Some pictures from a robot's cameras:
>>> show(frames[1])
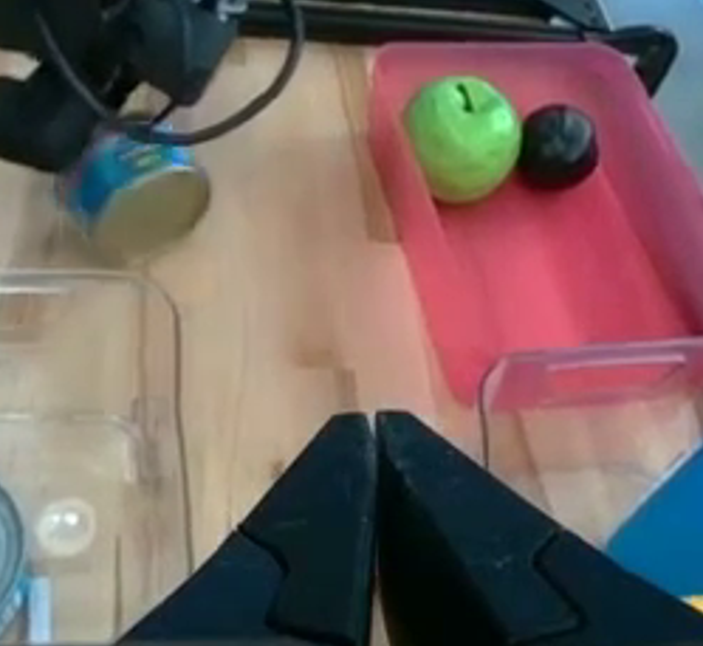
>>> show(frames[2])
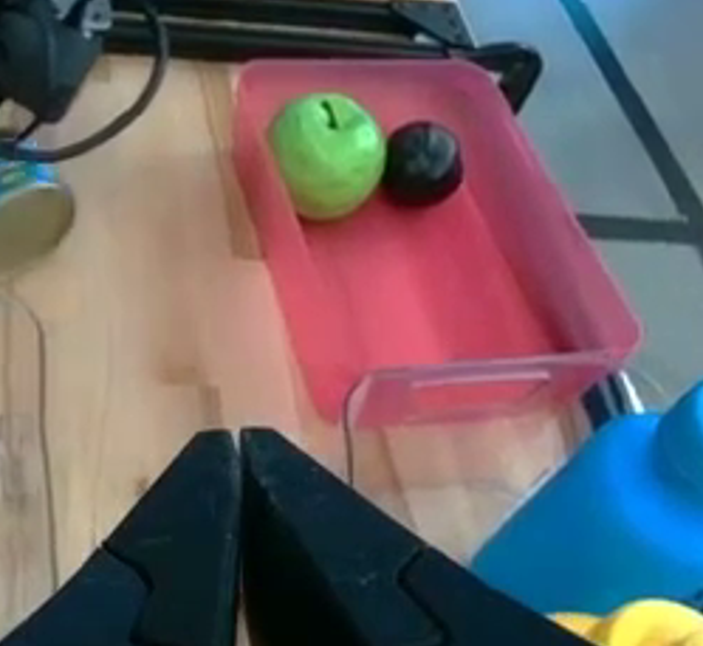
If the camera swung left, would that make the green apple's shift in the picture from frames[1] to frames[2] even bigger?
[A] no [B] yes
[A]
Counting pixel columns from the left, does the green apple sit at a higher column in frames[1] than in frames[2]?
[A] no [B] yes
[B]
